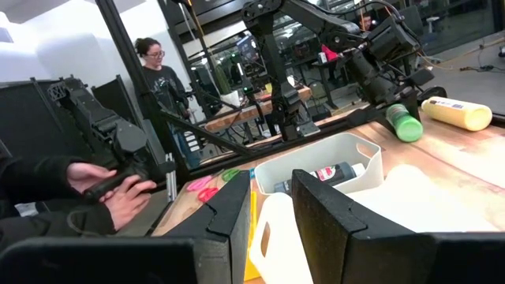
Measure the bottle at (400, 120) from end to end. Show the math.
Actual size ≈ 9.7 cm
Endpoints: (387, 107), (418, 139)
Size in pixels = √((418 − 387)² + (139 − 107)²) = 45 px
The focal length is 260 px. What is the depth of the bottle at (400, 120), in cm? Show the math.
Depth = focal length × actual size ÷ size in pixels = 260 × 9.7 ÷ 45 = 56.0 cm
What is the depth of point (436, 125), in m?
0.561
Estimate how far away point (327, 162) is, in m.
0.498
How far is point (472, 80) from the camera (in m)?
2.841
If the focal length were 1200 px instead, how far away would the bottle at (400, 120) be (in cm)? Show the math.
Depth = focal length × actual size ÷ size in pixels = 1200 × 9.7 ÷ 45 = 258.7 cm
